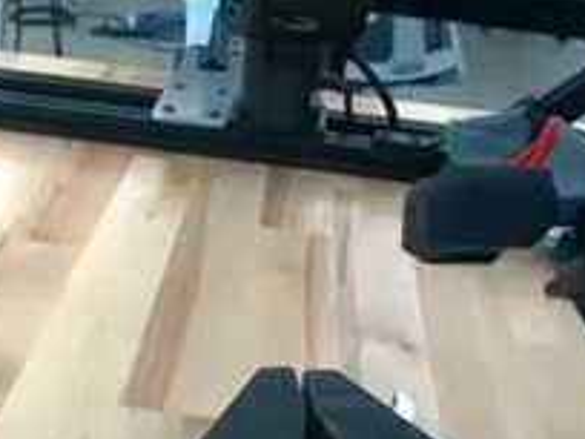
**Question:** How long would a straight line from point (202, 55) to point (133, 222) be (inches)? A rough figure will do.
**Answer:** approximately 10 inches

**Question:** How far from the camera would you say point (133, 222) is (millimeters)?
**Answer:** approximately 518 millimeters

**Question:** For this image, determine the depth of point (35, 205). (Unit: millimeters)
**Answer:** approximately 521 millimeters

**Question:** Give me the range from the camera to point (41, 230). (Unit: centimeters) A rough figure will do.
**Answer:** approximately 50 centimeters

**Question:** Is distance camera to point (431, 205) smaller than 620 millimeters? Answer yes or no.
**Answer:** yes

